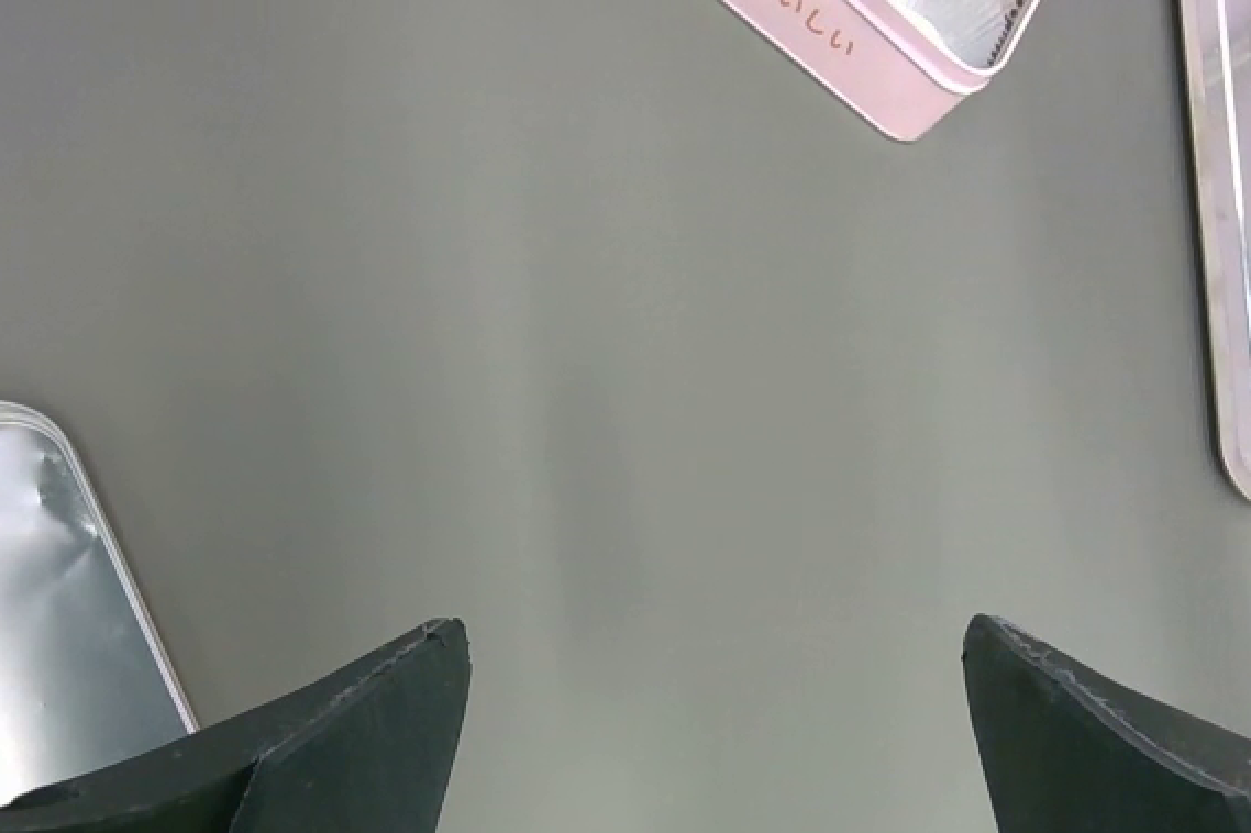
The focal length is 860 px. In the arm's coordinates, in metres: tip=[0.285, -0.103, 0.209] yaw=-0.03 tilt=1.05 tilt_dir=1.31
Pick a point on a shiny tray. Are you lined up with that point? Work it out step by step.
Shiny tray: at (89, 693)
Where the gripper would land if lowered vertically: (541, 643)
Gap right in the image ≈ -0.145 m
Gap up in the image ≈ -0.015 m
Image right, in the arm's axes = (cos(yaw), sin(yaw)) = (cos(-0.03), sin(-0.03)) = (1.000, -0.030)
Image up, in the arm's axes = (-sin(yaw), cos(yaw)) = (0.030, 1.000)
Move = gap right × image right + gap up × image up = -0.145 × (1.000, -0.030) + (-0.015) × (0.030, 1.000) = (-0.145, -0.011) m
Target = tip + move = (0.285, -0.103) + (-0.145, -0.011) = (0.140, -0.114) m
Length of the move = √((-0.145)² + (-0.011)²) = 0.145 m
Lined up (within 0.02 m)? 0.145 ≥ 0.02, so no
